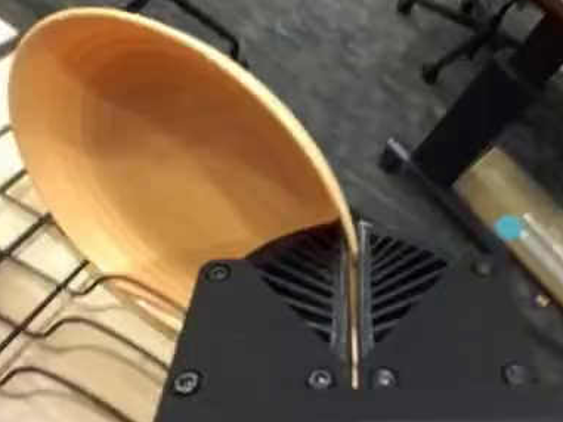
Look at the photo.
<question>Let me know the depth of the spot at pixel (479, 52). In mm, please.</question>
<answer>approx. 2393 mm</answer>
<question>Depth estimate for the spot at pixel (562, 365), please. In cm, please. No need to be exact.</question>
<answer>approx. 152 cm</answer>
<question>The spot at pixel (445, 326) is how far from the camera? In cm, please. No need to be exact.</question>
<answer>approx. 13 cm</answer>
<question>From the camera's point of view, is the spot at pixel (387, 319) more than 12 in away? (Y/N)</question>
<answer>N</answer>
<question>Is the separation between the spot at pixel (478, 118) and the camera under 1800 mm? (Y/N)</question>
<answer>Y</answer>
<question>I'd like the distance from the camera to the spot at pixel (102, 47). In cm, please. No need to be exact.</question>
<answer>approx. 20 cm</answer>
